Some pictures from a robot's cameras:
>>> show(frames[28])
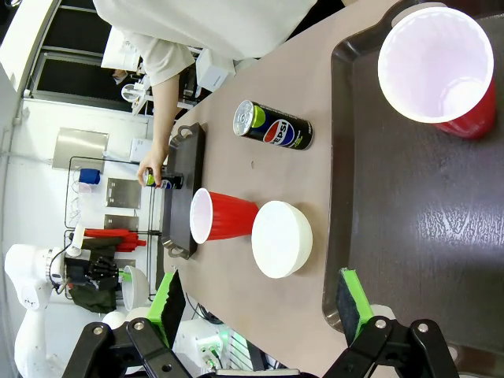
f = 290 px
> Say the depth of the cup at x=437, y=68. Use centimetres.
~21.0 centimeters
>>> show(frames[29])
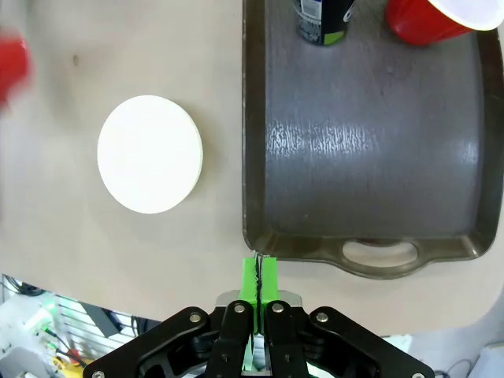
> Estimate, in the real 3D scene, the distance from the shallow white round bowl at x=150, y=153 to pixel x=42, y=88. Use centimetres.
~23.9 centimeters
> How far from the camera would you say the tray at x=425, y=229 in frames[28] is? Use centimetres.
~26.2 centimeters
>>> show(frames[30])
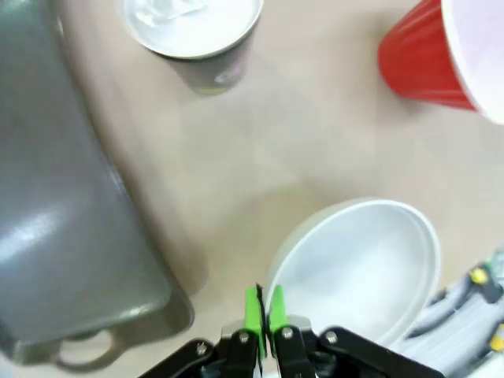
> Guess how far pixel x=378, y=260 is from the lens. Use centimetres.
~16.2 centimeters
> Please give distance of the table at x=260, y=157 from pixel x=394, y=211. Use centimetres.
~11.5 centimeters
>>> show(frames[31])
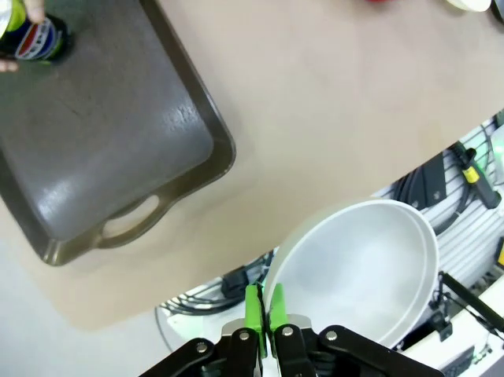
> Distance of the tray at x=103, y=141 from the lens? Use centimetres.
~27.2 centimeters
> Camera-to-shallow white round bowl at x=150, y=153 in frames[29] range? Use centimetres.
~26.1 centimeters
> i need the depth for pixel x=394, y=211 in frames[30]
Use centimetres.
~14.5 centimeters
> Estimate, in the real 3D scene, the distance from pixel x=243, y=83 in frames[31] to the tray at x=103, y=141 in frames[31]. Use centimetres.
~16.1 centimeters
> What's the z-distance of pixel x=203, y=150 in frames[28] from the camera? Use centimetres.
~78.4 centimeters
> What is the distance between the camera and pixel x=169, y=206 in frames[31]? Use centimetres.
~31.2 centimeters
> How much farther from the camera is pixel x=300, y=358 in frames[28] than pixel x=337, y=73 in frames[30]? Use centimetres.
18.2 centimeters
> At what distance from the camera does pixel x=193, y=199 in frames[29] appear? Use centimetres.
~30.5 centimeters
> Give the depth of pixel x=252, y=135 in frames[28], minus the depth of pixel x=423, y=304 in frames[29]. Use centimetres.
9.1 centimeters
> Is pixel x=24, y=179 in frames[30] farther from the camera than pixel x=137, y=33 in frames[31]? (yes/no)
No
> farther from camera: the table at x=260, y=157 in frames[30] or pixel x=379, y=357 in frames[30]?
The table at x=260, y=157 in frames[30]
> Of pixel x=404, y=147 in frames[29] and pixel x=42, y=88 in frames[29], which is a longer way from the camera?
Pixel x=42, y=88 in frames[29]
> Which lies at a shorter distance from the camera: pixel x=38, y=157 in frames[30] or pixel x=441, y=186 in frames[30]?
Pixel x=38, y=157 in frames[30]
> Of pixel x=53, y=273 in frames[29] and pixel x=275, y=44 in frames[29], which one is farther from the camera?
Pixel x=53, y=273 in frames[29]
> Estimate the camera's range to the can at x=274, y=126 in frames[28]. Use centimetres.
~38.2 centimeters
